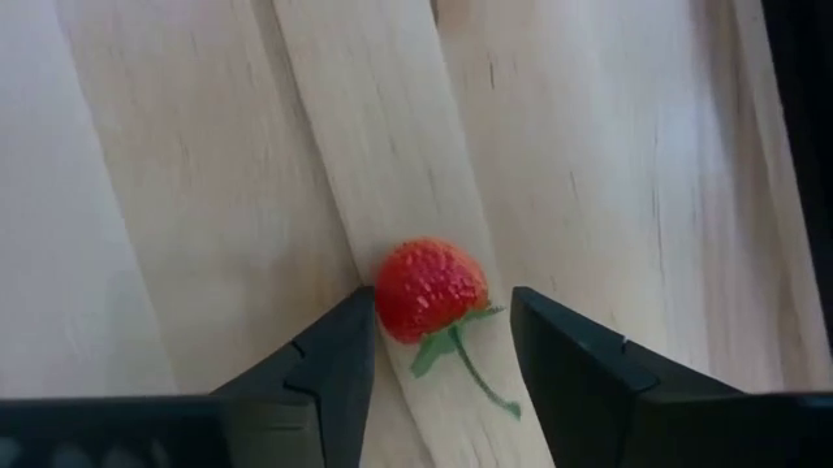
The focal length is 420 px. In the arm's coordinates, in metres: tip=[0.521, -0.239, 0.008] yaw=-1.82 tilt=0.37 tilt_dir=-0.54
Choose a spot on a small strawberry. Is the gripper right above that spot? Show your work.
Small strawberry: at (432, 290)
Going straight down, the gripper lands at: (456, 303)
Error right in the picture ≈ -0.007 m
Error up in the picture ≈ 0.004 m
Picture right, in the arm's axes = (cos(yaw), sin(yaw)) = (cos(-1.82), sin(-1.82)) = (-0.247, -0.969)
Picture up, in the arm's axes = (-sin(yaw), cos(yaw)) = (0.969, -0.247)
Move = error right × picture right + error up × picture up = -0.007 × (-0.247, -0.969) + 0.004 × (0.969, -0.247) = (0.006, 0.006) m
Goal = tip + move = (0.521, -0.239) + (0.006, 0.006) = (0.527, -0.233) m
Distance to move = √(0.006² + 0.006²) = 0.008 m
Lined up (within 0.02 m)? 0.008 < 0.02, so yes
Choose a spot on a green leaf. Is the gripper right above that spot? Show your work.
Green leaf: at (437, 345)
Going straight down, the gripper lands at: (456, 303)
Error right in the picture ≈ -0.004 m
Error up in the picture ≈ -0.011 m
Picture right, in the arm's axes = (cos(yaw), sin(yaw)) = (cos(-1.82), sin(-1.82)) = (-0.247, -0.969)
Picture up, in the arm's axes = (-sin(yaw), cos(yaw)) = (0.969, -0.247)
Move = error right × picture right + error up × picture up = -0.004 × (-0.247, -0.969) + (-0.011) × (0.969, -0.247) = (-0.010, 0.007) m
Goal = tip + move = (0.521, -0.239) + (-0.010, 0.007) = (0.511, -0.232) m
Distance to move = √((-0.010)² + 0.007²) = 0.012 m
Lined up (within 0.02 m)? 0.012 < 0.02, so yes
